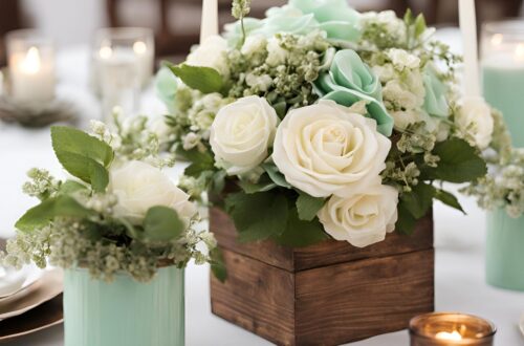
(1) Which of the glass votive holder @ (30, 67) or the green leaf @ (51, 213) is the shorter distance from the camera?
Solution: green leaf
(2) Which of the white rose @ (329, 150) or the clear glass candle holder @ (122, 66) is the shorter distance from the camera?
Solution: white rose
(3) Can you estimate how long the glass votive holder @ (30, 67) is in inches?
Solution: 3.8
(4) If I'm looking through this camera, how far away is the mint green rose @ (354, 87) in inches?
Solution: 46.4
